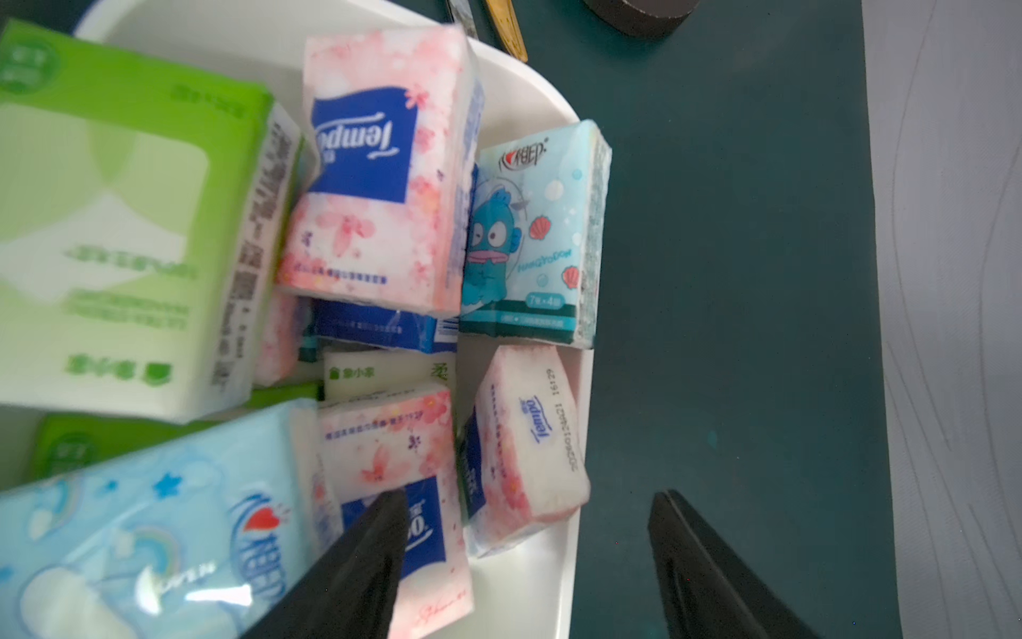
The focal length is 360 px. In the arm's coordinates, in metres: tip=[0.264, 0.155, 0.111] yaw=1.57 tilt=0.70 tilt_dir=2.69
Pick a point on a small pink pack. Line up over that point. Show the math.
Small pink pack: at (525, 443)
Where the gripper would land: (511, 495)
Error right in the image ≈ 0.005 m
Error up in the image ≈ 0.014 m
Image right, in the arm's axes = (cos(yaw), sin(yaw)) = (cos(1.57), sin(1.57)) = (0.001, 1.000)
Image up, in the arm's axes = (-sin(yaw), cos(yaw)) = (-1.000, 0.001)
Move = error right · image right + error up · image up = 0.005 · (0.001, 1.000) + 0.014 · (-1.000, 0.001) = (-0.014, 0.005) m
Target = tip + move = (0.264, 0.155) + (-0.014, 0.005) = (0.250, 0.160) m
Distance to move = √((-0.014)² + 0.005²) = 0.015 m
Already lined up (within 0.02 m)? 0.015 < 0.02, so yes
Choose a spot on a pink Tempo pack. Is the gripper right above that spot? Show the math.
Pink Tempo pack: at (381, 182)
Where the gripper would land: (511, 495)
Error right in the image ≈ -0.043 m
Error up in the image ≈ 0.084 m
Image right, in the arm's axes = (cos(yaw), sin(yaw)) = (cos(1.57), sin(1.57)) = (0.001, 1.000)
Image up, in the arm's axes = (-sin(yaw), cos(yaw)) = (-1.000, 0.001)
Move = error right · image right + error up · image up = -0.043 · (0.001, 1.000) + 0.084 · (-1.000, 0.001) = (-0.084, -0.043) m
Target = tip + move = (0.264, 0.155) + (-0.084, -0.043) = (0.180, 0.112) m
Distance to move = √((-0.084)² + (-0.043)²) = 0.094 m
Lined up (within 0.02 m)? 0.094 ≥ 0.02, so no
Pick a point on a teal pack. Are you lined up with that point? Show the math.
Teal pack: at (532, 232)
Where the gripper would land: (511, 495)
Error right in the image ≈ 0.009 m
Error up in the image ≈ 0.084 m
Image right, in the arm's axes = (cos(yaw), sin(yaw)) = (cos(1.57), sin(1.57)) = (0.001, 1.000)
Image up, in the arm's axes = (-sin(yaw), cos(yaw)) = (-1.000, 0.001)
Move = error right · image right + error up · image up = 0.009 · (0.001, 1.000) + 0.084 · (-1.000, 0.001) = (-0.084, 0.009) m
Target = tip + move = (0.264, 0.155) + (-0.084, 0.009) = (0.180, 0.164) m
Distance to move = √((-0.084)² + 0.009²) = 0.084 m
Lined up (within 0.02 m)? 0.084 ≥ 0.02, so no
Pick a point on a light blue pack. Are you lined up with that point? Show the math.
Light blue pack: at (139, 526)
Where the gripper would land: (511, 495)
Error right in the image ≈ -0.088 m
Error up in the image ≈ 0.005 m (measured in the arm's xy plane; from this camera angle, the point appears below the landing spot)
Image right, in the arm's axes = (cos(yaw), sin(yaw)) = (cos(1.57), sin(1.57)) = (0.001, 1.000)
Image up, in the arm's axes = (-sin(yaw), cos(yaw)) = (-1.000, 0.001)
Move = error right · image right + error up · image up = -0.088 · (0.001, 1.000) + 0.005 · (-1.000, 0.001) = (-0.005, -0.088) m
Target = tip + move = (0.264, 0.155) + (-0.005, -0.088) = (0.259, 0.067) m
Distance to move = √((-0.005)² + (-0.088)²) = 0.088 m
Lined up (within 0.02 m)? 0.088 ≥ 0.02, so no
